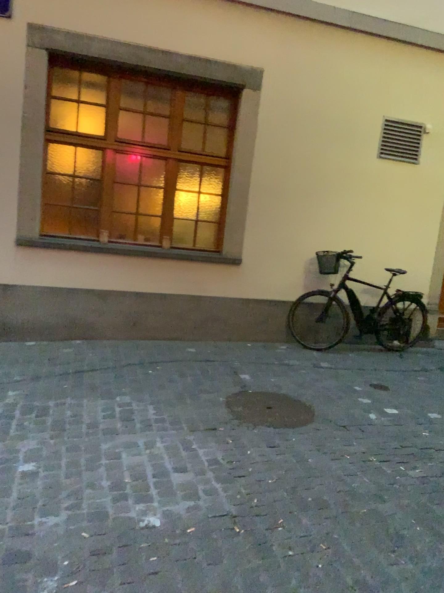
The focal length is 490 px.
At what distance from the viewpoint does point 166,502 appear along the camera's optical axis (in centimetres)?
246

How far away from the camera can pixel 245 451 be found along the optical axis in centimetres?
311

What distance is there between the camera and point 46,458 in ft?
9.30

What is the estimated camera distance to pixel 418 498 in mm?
2666

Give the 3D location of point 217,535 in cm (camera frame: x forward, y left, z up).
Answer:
(222, 2, -111)

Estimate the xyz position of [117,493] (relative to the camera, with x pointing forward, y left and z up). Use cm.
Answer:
(252, 53, -104)

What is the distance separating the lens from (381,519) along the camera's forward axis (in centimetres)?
243

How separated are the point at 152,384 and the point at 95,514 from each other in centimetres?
189

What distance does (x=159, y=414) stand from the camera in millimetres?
3602

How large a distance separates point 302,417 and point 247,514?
1.45m

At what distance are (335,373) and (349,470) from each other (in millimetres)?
2066

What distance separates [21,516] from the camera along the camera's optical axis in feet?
7.45

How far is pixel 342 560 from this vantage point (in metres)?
2.10

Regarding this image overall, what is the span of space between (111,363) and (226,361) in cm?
114

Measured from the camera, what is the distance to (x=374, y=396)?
4383 millimetres

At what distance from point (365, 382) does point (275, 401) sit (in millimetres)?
1166

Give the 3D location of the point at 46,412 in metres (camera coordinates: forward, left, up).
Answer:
(3.48, 1.23, -0.86)
